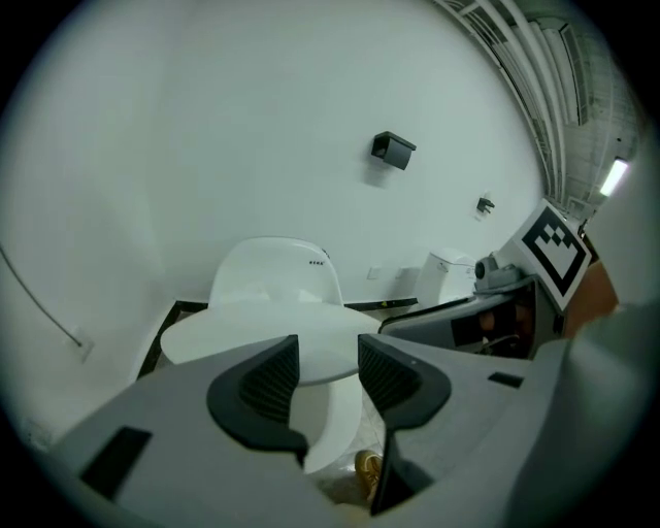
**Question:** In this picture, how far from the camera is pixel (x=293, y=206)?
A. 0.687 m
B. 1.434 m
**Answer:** A. 0.687 m

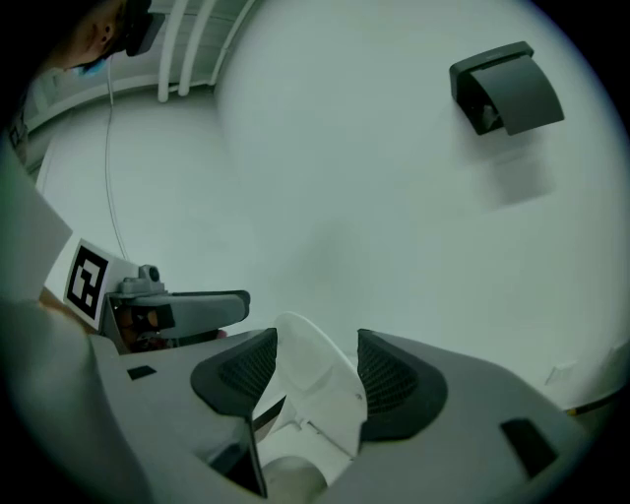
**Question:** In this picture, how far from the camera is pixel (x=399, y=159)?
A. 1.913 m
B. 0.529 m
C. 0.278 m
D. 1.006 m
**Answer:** C. 0.278 m

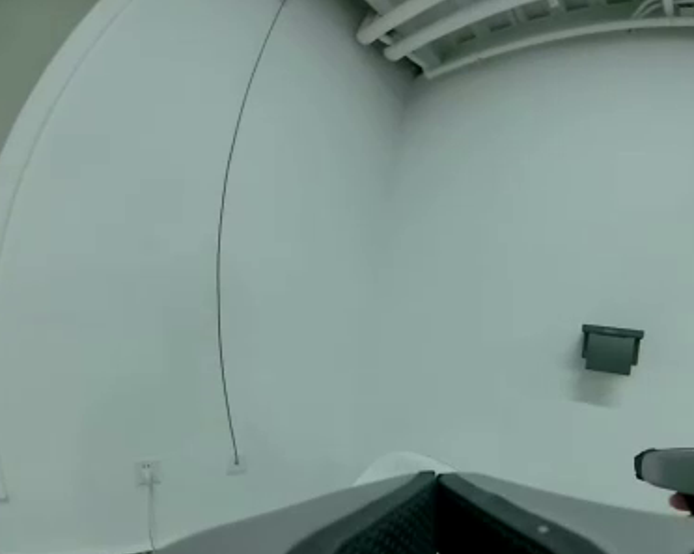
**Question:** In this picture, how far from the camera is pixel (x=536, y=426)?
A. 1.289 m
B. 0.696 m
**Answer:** B. 0.696 m

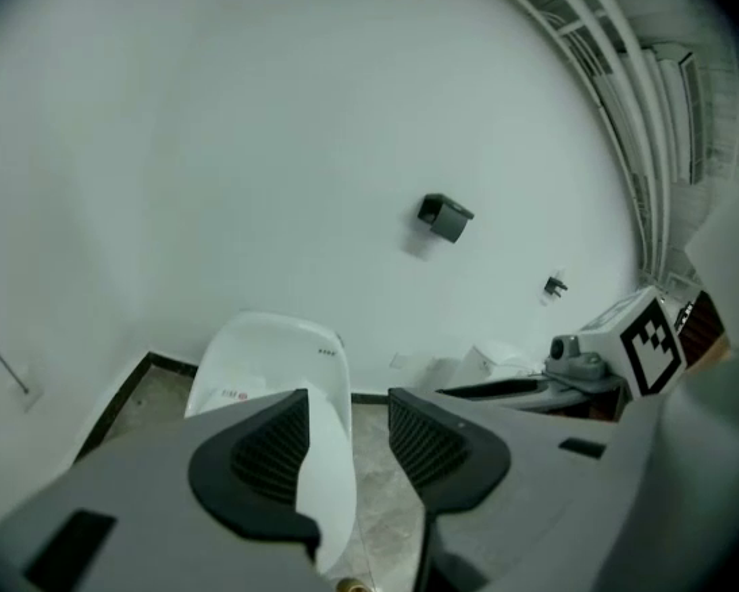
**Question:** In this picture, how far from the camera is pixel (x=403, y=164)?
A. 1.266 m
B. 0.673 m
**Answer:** B. 0.673 m

